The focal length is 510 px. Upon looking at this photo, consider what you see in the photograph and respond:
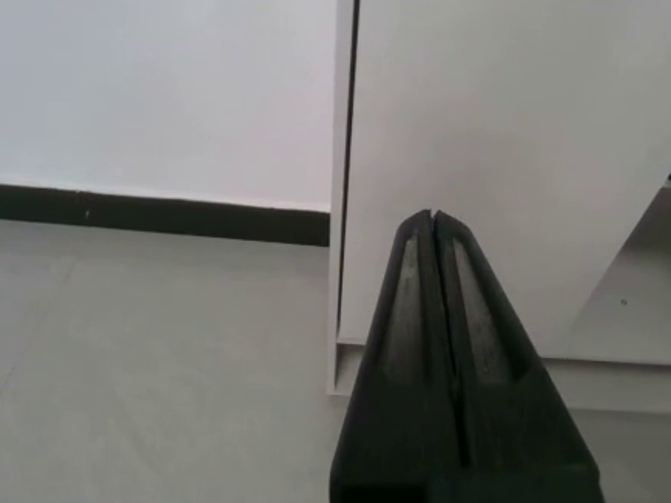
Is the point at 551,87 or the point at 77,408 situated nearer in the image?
the point at 551,87

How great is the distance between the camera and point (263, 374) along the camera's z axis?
712 millimetres

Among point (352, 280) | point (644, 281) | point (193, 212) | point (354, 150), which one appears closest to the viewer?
point (354, 150)

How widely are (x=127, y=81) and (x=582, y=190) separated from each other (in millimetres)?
586

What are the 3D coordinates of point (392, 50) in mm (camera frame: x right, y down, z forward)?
(37, -131, 321)

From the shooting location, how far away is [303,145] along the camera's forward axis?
73.1 cm

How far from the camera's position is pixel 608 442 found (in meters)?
0.669

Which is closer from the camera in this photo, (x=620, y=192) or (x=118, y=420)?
(x=620, y=192)

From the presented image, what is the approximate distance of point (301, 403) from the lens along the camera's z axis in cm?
68.8

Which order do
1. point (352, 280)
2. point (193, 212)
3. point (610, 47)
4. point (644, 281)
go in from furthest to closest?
point (193, 212), point (644, 281), point (352, 280), point (610, 47)

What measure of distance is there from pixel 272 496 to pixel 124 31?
59.7cm

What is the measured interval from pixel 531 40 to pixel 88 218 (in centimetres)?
75.2

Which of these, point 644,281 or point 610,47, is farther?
point 644,281

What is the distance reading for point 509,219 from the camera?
421 mm

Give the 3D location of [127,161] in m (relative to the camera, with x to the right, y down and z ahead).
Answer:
(-0.307, -0.134, 0.776)

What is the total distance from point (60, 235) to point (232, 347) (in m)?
0.355

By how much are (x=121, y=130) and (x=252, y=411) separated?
433mm

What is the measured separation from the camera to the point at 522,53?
31.4cm

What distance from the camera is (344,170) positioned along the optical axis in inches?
15.39

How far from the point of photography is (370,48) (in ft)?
1.054

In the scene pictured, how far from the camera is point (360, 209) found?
0.422m

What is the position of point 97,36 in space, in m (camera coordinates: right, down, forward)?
(-0.292, -0.267, 0.647)

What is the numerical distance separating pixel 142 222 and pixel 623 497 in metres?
0.811
